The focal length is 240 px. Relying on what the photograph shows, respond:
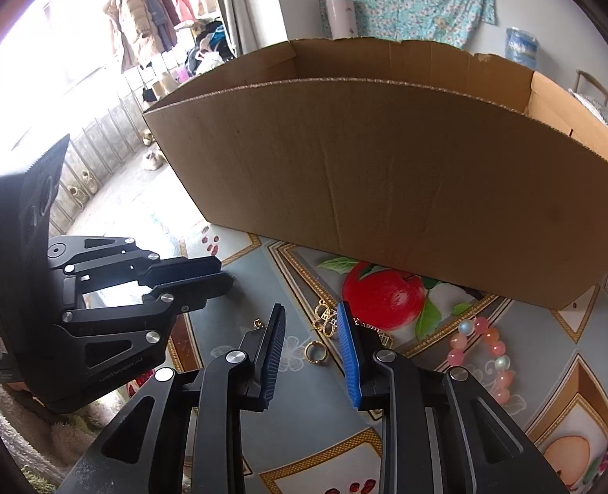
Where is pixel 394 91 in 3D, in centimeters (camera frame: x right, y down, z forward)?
(2.8, -4.9, 6.0)

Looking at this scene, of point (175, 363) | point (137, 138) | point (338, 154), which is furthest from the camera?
point (137, 138)

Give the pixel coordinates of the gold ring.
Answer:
(315, 353)

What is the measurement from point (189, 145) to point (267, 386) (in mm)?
133

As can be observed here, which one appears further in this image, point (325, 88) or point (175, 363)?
point (175, 363)

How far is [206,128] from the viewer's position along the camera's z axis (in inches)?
4.26

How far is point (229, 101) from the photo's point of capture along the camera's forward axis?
0.088m

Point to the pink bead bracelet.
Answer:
(486, 358)

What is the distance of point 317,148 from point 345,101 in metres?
0.027

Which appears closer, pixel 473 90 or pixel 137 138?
pixel 473 90

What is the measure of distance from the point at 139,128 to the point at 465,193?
2483 millimetres

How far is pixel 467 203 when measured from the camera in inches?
3.24

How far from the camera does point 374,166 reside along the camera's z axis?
0.297 feet

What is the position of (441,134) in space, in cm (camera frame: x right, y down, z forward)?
(4.5, -3.8, 6.5)

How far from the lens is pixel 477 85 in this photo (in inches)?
6.43

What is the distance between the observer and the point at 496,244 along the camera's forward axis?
0.296ft

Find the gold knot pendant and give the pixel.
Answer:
(325, 319)

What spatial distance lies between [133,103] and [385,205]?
8.078 feet

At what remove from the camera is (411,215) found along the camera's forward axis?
104mm

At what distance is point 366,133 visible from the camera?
0.079 meters
